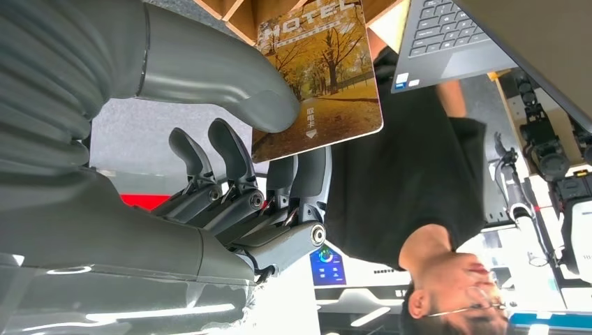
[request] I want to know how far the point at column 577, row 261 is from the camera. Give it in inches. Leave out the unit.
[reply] 50.0
